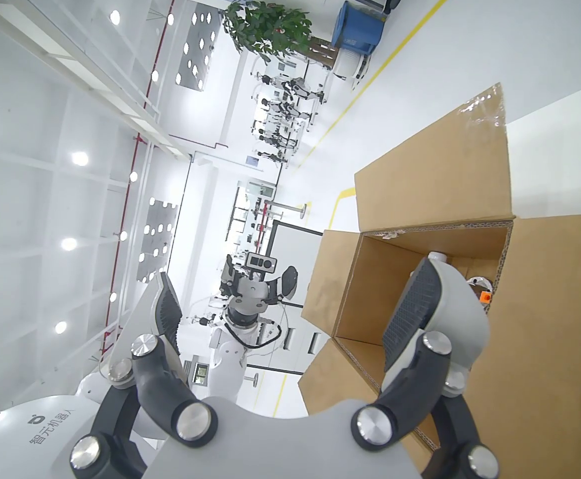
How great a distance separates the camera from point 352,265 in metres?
0.51

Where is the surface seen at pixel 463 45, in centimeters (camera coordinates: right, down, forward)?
(110.0, -122.7, 148.6)

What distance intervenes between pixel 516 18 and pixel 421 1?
1.54 m

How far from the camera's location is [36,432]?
0.28m

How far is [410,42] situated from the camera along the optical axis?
7.160ft

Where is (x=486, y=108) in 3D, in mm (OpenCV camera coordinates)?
(184, -122, 224)

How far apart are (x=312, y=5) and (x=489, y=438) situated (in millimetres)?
4034

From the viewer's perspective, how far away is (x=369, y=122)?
260.9cm

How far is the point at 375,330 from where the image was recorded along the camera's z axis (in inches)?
19.86

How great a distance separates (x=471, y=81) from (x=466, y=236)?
161.3cm

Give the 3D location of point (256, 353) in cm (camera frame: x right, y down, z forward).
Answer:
(-16.1, 53.3, 108.8)

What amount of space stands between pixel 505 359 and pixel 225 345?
453 mm

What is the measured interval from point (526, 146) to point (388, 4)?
12.172ft

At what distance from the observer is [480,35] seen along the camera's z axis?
1350 millimetres

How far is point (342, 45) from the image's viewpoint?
3.06 meters

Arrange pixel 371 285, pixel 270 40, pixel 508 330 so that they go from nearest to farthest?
pixel 508 330, pixel 371 285, pixel 270 40

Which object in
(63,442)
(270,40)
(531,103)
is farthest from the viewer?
(270,40)

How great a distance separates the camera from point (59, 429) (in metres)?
0.29

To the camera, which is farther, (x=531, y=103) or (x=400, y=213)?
(x=531, y=103)

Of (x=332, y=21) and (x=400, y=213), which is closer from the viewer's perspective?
(x=400, y=213)

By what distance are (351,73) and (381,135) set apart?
168.2 centimetres

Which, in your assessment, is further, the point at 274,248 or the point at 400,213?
the point at 274,248

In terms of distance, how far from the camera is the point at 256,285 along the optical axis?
1.449ft
